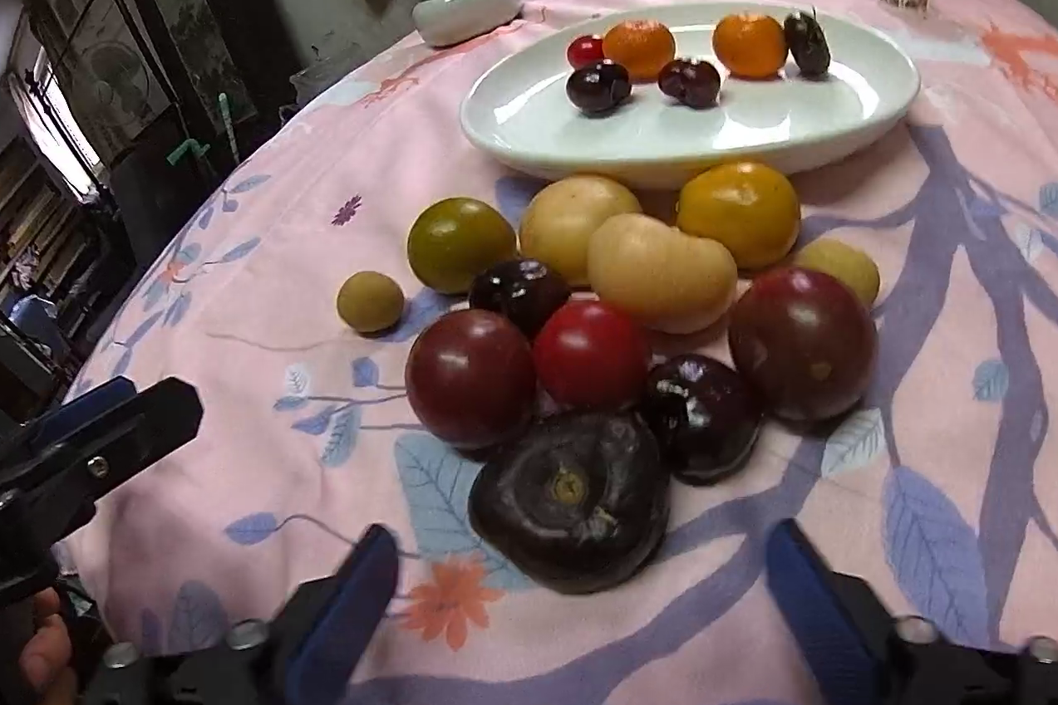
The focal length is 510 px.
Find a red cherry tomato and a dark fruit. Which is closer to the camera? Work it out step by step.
Red cherry tomato: at (592, 359), depth ≈ 13.6 cm
Dark fruit: at (570, 501), depth ≈ 11.4 cm
Depths: 11.4 < 13.6
Closer to the camera: dark fruit
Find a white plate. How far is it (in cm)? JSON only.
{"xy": [787, 122], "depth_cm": 21.6}
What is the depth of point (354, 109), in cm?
44.2
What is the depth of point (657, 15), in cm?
30.4
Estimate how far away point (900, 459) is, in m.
0.119
